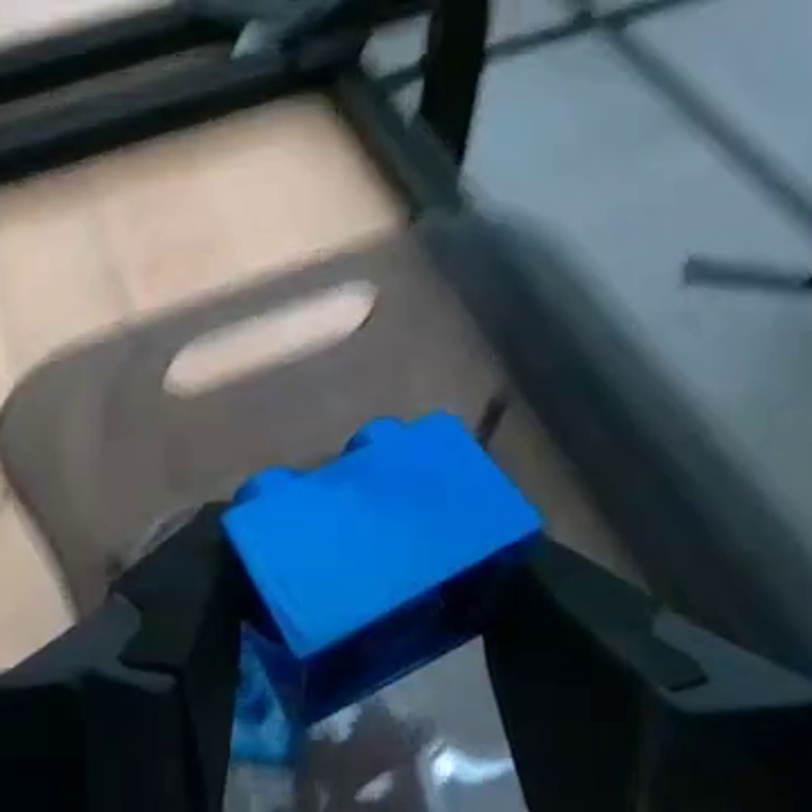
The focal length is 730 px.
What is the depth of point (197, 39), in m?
0.36
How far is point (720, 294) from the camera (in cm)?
125.1
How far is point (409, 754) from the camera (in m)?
0.19
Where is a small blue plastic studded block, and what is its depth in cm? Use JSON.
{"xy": [375, 537], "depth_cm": 8.1}
